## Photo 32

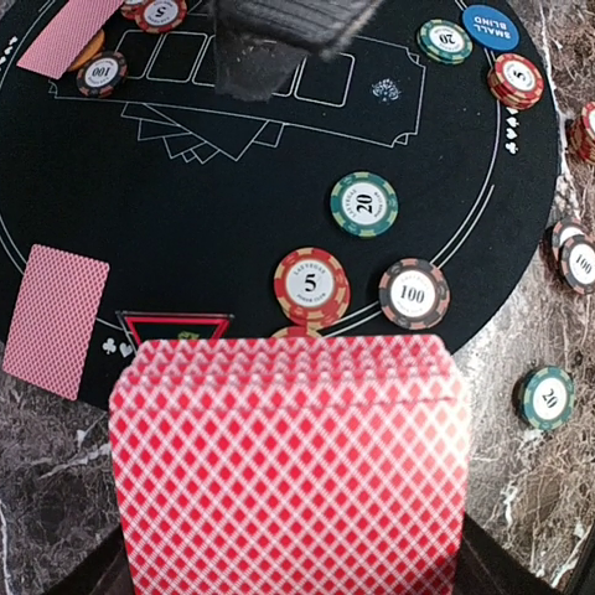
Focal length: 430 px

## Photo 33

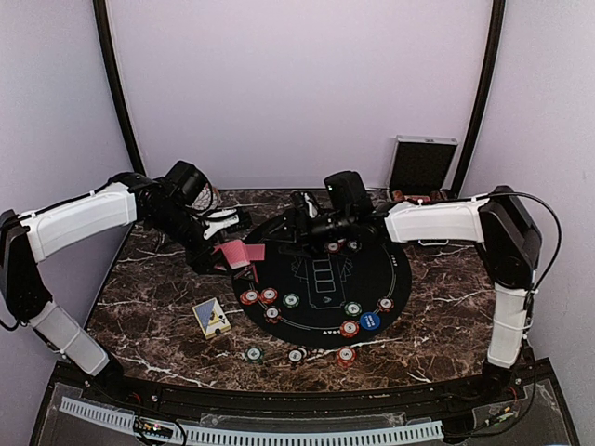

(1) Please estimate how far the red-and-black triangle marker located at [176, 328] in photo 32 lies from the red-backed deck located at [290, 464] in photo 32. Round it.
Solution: 18 cm
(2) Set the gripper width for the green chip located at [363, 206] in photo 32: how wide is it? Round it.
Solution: 4 cm
